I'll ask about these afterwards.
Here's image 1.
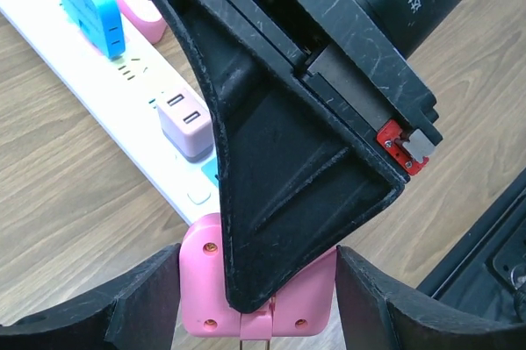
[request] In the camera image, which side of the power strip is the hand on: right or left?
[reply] right
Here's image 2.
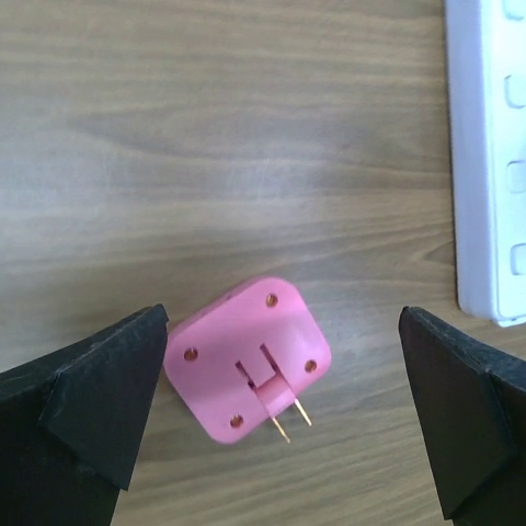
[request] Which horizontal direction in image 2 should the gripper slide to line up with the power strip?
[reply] right
